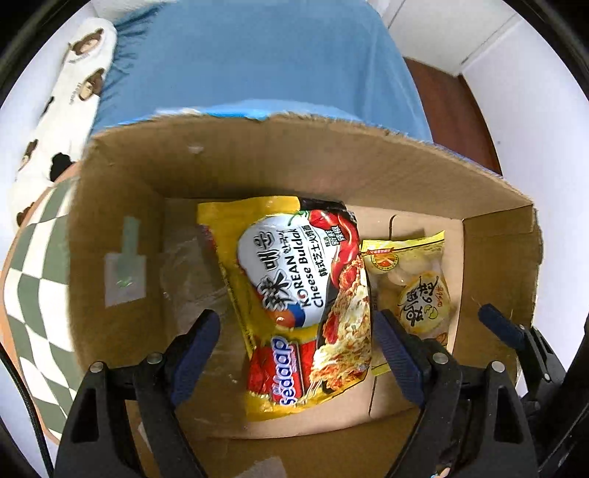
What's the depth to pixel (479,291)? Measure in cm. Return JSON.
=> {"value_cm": 17.5}
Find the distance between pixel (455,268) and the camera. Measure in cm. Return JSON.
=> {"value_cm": 19.5}
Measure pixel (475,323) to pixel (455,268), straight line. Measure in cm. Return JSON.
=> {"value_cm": 6.8}
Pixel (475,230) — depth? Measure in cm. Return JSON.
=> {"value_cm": 18.0}
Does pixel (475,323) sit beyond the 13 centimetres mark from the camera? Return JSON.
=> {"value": true}
